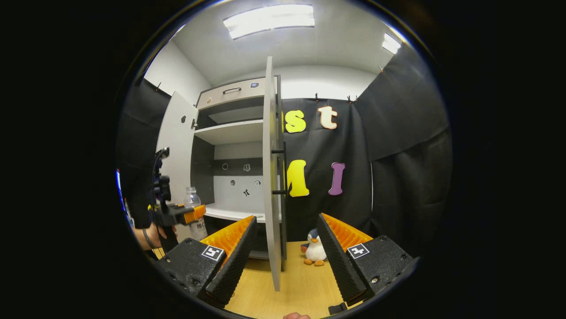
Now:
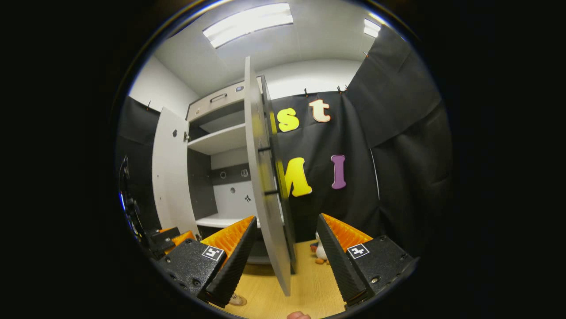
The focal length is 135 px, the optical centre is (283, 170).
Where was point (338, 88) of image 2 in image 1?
[348, 98]
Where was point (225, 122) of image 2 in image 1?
[235, 115]
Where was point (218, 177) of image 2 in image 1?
[219, 168]
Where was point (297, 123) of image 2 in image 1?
[303, 126]
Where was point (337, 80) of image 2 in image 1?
[348, 90]
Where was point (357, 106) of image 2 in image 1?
[364, 118]
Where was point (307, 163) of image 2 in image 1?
[308, 166]
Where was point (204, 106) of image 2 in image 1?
[216, 97]
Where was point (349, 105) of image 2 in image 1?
[356, 116]
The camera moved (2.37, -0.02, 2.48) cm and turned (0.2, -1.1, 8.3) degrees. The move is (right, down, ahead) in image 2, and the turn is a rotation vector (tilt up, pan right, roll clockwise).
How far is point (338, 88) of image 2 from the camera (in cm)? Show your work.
Same point in image 1: (348, 98)
Lens distortion: too large to triangulate
Estimated depth ≈ 111.2 cm
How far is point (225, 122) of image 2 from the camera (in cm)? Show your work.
Same point in image 1: (235, 115)
Lens distortion: too large to triangulate
Estimated depth ≈ 77.6 cm
